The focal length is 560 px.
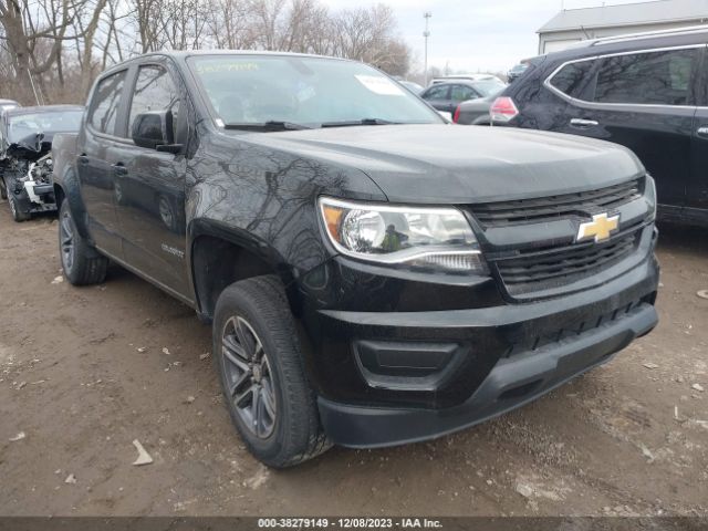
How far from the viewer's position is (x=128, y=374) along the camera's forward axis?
330 cm

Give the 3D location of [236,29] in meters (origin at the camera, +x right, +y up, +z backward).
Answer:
(-6.48, 12.99, -30.98)

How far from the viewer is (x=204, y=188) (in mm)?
2531

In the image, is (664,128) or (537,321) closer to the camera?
(537,321)

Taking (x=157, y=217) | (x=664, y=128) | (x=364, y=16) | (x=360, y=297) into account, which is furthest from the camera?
(x=364, y=16)

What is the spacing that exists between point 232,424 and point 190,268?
77 centimetres

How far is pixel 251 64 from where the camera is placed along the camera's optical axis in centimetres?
319

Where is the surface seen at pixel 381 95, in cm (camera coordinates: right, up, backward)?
(17, 105, -348)

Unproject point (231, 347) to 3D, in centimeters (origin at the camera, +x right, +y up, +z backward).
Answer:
(-55, -37, -252)

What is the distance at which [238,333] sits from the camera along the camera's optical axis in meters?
2.44

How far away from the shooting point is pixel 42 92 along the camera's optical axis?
84.1 feet

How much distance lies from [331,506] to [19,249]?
5942mm

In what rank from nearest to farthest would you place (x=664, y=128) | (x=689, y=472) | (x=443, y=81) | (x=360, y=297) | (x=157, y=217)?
(x=360, y=297), (x=689, y=472), (x=157, y=217), (x=664, y=128), (x=443, y=81)

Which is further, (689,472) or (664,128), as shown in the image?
(664,128)

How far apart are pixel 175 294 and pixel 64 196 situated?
2.42 metres

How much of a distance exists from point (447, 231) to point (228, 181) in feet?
3.38

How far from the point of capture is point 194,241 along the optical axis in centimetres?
263

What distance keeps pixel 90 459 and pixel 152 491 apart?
423 millimetres

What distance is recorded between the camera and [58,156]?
485 cm

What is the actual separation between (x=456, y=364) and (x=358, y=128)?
1.47 m

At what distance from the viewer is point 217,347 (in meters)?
2.61

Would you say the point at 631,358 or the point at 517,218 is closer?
the point at 517,218

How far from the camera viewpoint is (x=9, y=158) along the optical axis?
8.13 meters
